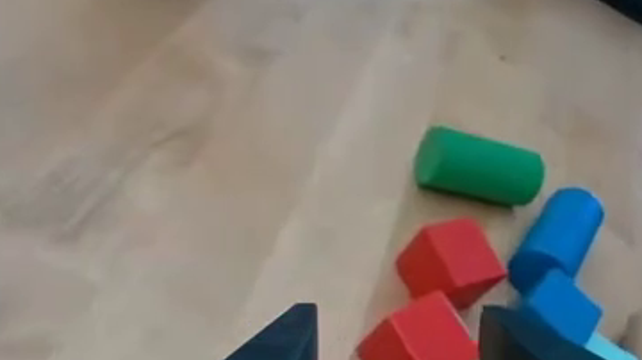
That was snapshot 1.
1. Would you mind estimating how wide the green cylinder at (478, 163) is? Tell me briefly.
The green cylinder at (478, 163) is approximately 0.031 metres in width.
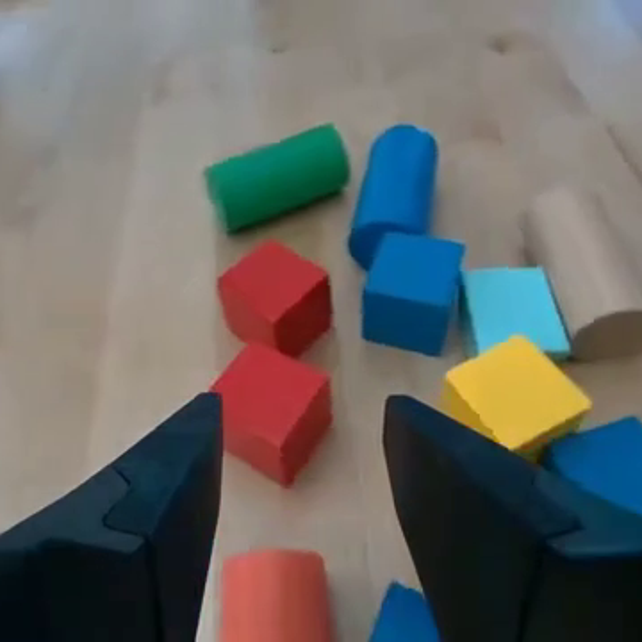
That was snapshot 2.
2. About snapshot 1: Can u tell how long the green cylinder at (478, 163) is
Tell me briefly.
Lengthwise, the green cylinder at (478, 163) comes in at around 0.066 metres.
